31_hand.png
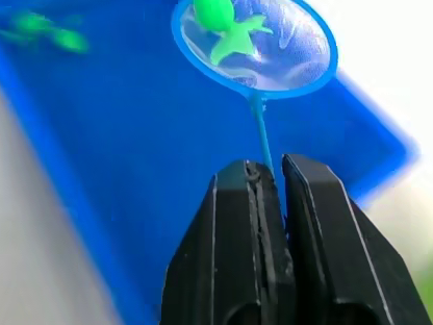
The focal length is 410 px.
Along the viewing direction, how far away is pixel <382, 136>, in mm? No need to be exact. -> 245
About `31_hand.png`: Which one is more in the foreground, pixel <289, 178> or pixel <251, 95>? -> pixel <289, 178>
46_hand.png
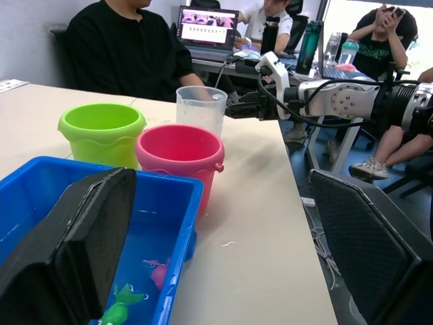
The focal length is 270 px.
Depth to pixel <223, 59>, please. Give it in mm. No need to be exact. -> 1202
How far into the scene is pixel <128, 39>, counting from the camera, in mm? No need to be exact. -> 947
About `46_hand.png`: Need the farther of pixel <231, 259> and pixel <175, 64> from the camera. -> pixel <175, 64>
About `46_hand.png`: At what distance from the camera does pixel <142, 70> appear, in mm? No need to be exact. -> 1017
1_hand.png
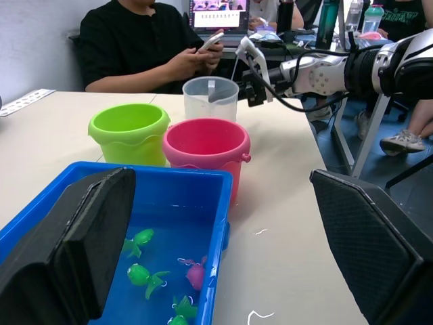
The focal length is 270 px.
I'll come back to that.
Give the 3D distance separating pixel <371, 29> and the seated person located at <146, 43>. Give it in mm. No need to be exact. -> 1070
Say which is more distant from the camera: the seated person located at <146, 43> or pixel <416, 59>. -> seated person located at <146, 43>
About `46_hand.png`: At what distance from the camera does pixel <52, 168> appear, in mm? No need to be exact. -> 302
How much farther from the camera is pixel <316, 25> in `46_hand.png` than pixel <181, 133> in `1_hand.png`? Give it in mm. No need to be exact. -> 684
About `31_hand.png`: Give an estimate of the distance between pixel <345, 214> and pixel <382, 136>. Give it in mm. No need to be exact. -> 197
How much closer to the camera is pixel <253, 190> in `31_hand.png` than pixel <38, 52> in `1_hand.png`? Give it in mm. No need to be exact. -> 716
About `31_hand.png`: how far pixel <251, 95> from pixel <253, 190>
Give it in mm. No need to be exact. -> 103
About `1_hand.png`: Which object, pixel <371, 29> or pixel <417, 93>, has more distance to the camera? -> pixel <371, 29>
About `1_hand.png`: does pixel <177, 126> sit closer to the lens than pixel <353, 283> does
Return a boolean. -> False
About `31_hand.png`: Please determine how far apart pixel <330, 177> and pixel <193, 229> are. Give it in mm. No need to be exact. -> 28
